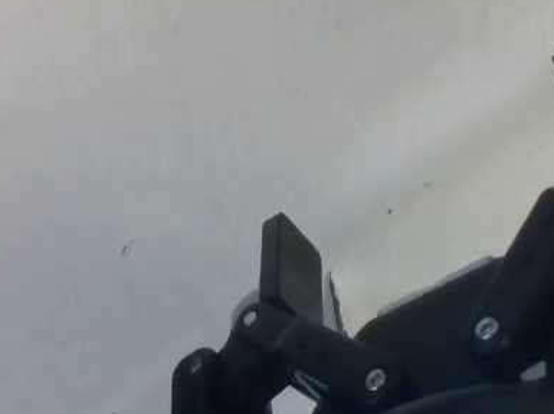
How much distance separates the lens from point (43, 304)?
69.2 centimetres

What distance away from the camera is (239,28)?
1.866 feet

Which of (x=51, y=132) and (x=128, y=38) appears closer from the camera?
(x=128, y=38)

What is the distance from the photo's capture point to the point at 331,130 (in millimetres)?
595

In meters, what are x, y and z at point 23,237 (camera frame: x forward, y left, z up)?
(0.663, 0.189, -0.024)

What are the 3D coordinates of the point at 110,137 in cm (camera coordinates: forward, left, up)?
(61.5, 11.5, 4.8)

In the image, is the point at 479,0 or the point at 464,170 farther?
the point at 464,170

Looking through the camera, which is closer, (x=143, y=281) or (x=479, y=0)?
(x=479, y=0)

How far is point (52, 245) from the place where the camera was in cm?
66.4

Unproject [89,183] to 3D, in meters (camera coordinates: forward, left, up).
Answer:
(0.634, 0.133, 0.016)

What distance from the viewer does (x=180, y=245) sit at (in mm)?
653

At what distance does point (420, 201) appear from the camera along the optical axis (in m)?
0.614

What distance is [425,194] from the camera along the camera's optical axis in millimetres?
612

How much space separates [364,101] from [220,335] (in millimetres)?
226

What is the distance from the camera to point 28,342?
2.339 feet

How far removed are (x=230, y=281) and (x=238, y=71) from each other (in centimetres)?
16.6

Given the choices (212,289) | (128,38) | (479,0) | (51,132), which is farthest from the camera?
(212,289)

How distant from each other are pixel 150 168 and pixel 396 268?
192mm

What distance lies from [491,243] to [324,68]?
0.579 feet

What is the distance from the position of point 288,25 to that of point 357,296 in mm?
213

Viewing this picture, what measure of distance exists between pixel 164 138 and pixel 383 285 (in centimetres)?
19.3

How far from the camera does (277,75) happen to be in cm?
58.1

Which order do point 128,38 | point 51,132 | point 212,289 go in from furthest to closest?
point 212,289 → point 51,132 → point 128,38
